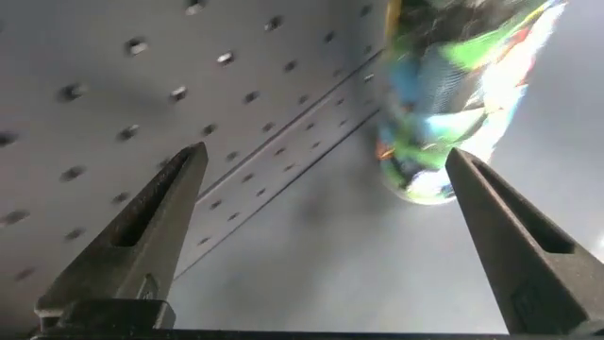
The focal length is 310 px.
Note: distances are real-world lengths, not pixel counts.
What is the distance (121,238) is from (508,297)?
0.107 metres

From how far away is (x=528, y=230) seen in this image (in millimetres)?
87

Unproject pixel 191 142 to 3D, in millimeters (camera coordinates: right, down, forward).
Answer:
(-52, -15, 145)

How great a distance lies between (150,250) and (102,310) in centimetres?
2.0

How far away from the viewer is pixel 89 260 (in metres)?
0.073

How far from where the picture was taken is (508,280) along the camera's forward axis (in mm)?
88

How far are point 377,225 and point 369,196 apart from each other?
0.070 ft

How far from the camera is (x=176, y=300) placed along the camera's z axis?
210 mm

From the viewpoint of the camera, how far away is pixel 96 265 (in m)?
0.072

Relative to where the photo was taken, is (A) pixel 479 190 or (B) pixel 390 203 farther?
(B) pixel 390 203

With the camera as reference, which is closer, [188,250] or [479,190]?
[479,190]

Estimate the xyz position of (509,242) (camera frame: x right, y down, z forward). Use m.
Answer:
(0.058, 0.019, 0.087)

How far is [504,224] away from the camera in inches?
3.52

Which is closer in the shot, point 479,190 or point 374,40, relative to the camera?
point 479,190

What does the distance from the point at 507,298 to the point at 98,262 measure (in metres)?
0.108

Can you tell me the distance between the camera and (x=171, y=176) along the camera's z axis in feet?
0.340

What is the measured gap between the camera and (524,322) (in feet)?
0.265

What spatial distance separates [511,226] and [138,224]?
104mm

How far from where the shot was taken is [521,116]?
0.752 feet

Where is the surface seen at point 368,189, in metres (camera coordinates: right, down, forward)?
(0.047, 0.010, 0.222)

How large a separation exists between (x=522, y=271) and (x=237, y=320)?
0.556 ft
